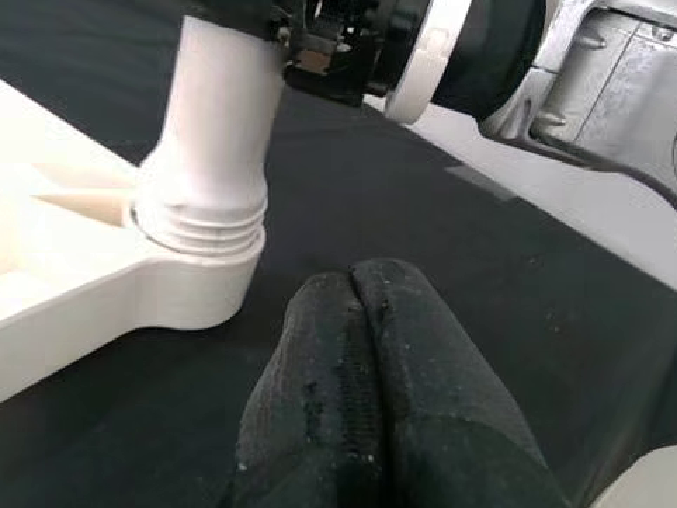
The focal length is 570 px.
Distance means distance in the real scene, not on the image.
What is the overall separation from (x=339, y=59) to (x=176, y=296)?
0.439 ft

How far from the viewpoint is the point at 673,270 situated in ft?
1.574

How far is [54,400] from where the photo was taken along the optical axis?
218mm

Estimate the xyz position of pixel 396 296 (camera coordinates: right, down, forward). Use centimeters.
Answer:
(0.8, 0.6, 8.0)

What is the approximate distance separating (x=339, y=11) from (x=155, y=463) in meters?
0.173

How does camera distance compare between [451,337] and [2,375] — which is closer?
[451,337]

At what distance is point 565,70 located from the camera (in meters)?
0.168

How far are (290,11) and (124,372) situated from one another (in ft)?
0.535

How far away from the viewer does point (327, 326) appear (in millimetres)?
76

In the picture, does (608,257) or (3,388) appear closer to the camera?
(3,388)

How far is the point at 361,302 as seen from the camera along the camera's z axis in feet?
0.278

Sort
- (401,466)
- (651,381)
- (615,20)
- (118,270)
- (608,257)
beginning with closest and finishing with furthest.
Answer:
(401,466), (615,20), (118,270), (651,381), (608,257)

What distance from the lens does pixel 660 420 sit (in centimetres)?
39.1

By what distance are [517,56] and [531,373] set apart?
23.5 cm

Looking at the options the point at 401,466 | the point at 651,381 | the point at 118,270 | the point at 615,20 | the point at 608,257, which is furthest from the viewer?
the point at 608,257

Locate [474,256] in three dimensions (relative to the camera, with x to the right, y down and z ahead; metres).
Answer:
(0.106, 0.001, 0.454)

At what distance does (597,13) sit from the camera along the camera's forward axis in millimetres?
161

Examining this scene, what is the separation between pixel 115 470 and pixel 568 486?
21.6 centimetres

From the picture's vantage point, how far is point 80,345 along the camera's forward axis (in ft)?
0.758

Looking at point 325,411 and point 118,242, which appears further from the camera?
point 118,242

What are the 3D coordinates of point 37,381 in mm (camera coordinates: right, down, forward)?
(-118, 50, 221)

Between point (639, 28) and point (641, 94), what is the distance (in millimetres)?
18

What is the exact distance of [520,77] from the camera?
0.168 m
